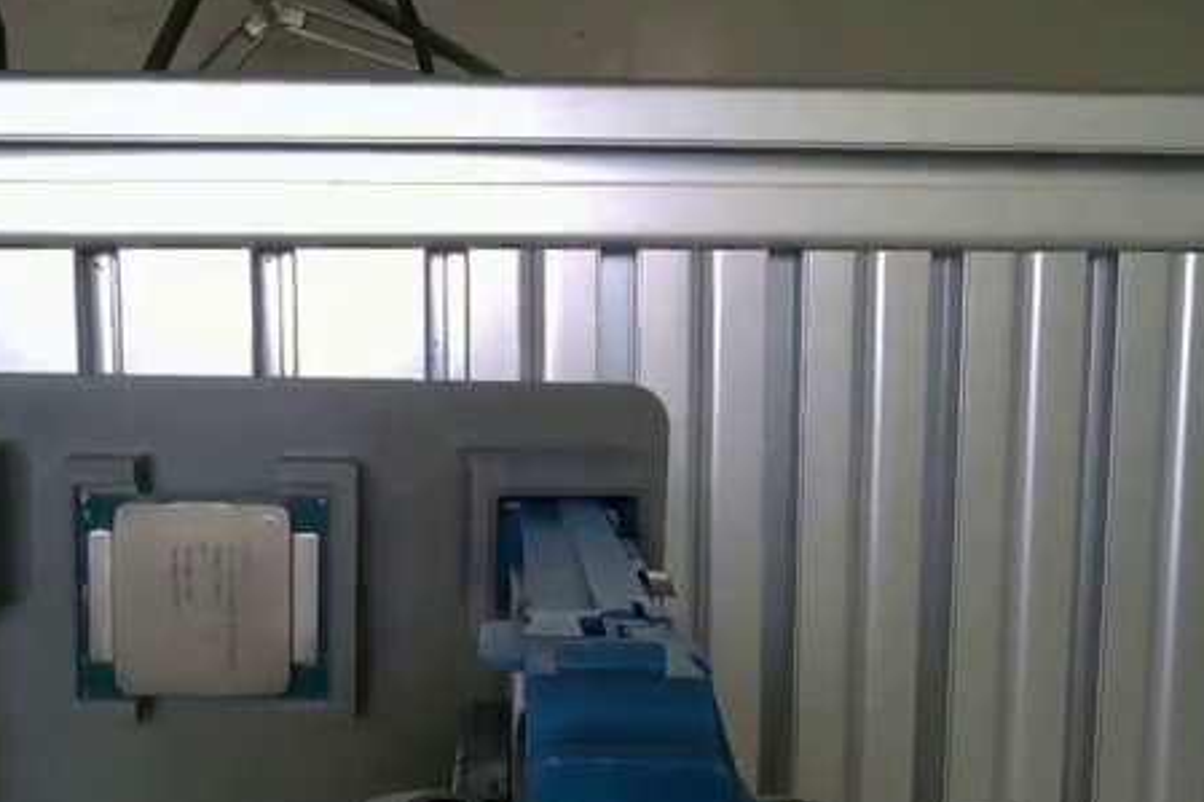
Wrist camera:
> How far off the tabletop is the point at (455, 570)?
15mm
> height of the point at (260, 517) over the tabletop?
23mm
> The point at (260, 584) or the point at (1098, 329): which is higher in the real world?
the point at (260, 584)
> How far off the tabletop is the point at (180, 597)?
21mm
